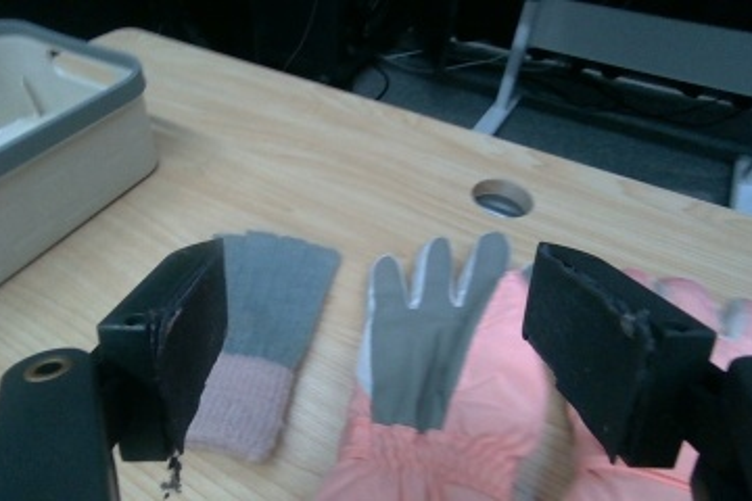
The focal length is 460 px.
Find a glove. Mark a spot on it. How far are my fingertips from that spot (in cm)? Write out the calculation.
Where the fingertips would meet: at (367, 276), depth ≈ 11.2 cm
Glove: at (441, 433), depth ≈ 20.4 cm
Forward = object depth − fingertip depth = 20.4 − 11.2 = 9.2 cm
Right of the fingertips ≈ 4.1 cm
Down from the fingertips ≈ 7.6 cm
Distance = √(forward² + right² + down²) = √(9.2² + 4.1² + 7.6²) = 12.6 cm
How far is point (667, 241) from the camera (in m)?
0.344
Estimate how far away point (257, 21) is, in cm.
133.5
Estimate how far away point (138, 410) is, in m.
0.068
